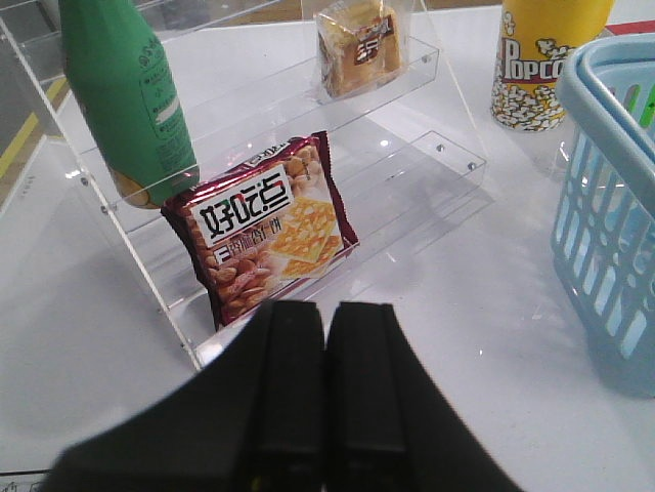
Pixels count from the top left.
| camera proximity the spot at 635,140 vs the spot at 285,42 | spot at 635,140 |
| the bread at pixel 358,47 range from camera (millimeters) | 444 |
| farthest of the yellow popcorn cup at pixel 539,63 and the spot at 105,110 | yellow popcorn cup at pixel 539,63 |
| depth at the maroon-edged cracker bag at pixel 269,228 (millimeters) | 400 |
| the green bottle at pixel 128,97 camera distance (millimeters) | 330 |
| distance from camera to the spot at 456,114 (millimeters) | 645 |
| camera-to-spot at 601,173 distance (millimeters) | 352 |
